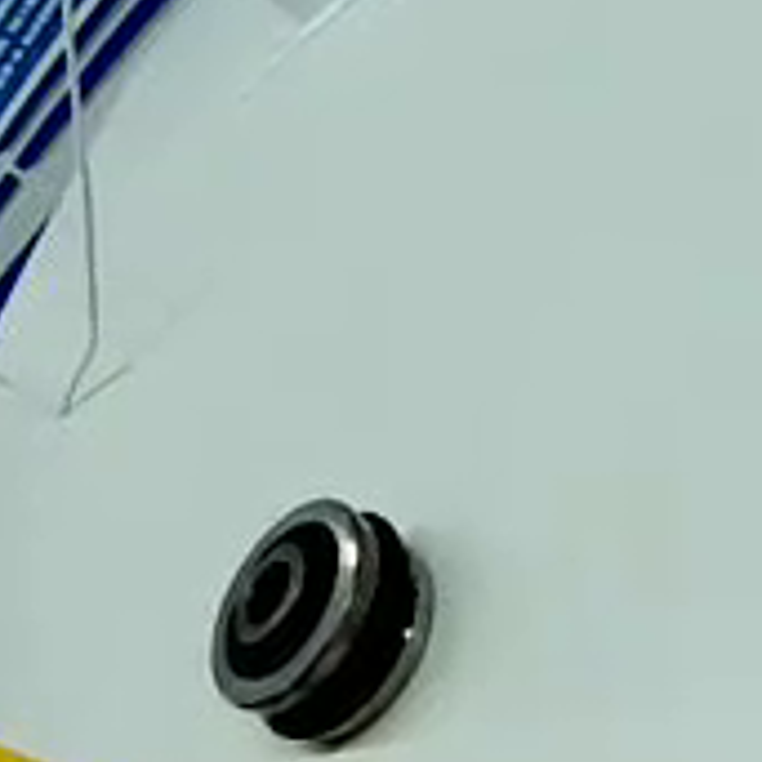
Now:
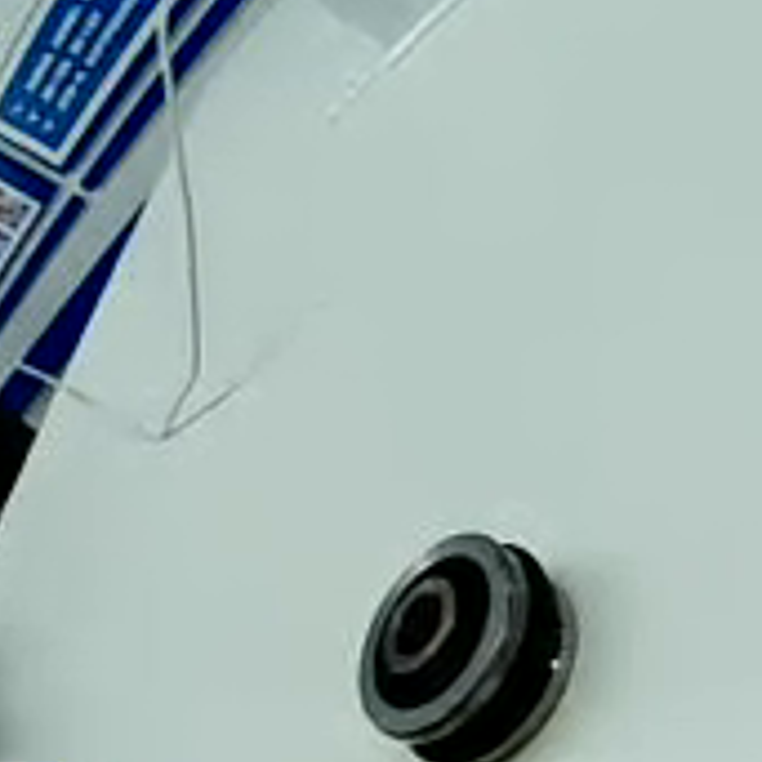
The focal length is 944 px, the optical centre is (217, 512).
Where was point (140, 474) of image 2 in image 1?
[41, 448]
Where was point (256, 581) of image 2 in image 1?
[137, 553]
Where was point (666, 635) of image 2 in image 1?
[522, 604]
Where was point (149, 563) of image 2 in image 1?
[42, 537]
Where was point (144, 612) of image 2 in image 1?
[35, 586]
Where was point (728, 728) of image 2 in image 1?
[581, 702]
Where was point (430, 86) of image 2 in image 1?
[339, 60]
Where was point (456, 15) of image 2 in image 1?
out of view
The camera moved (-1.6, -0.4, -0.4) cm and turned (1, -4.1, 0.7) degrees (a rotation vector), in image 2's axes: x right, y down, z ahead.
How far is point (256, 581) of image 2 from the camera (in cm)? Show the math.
In image 1: (137, 553)
Lens distortion: small
Corrected for the turn = (137, 553) rotated by (-1, 4.1, -0.7) degrees = (205, 570)
Parallax in x = 205 - 256 = -51 px
Pixels from centre = 205 - 217 = -12 px
Depth = (focal length * move right - pixels from centre * move ahead) / parallax = (944 * (-1.6) - (-12) * (-0.4)) / (-51) = (-1510.4 - 4.8) / (-51) = -1515.2 / (-51) = 29.7 cm
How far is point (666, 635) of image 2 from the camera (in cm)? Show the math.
In image 1: (522, 604)
Lens distortion: too large to triangulate
Estimated depth ≈ 14.4 cm
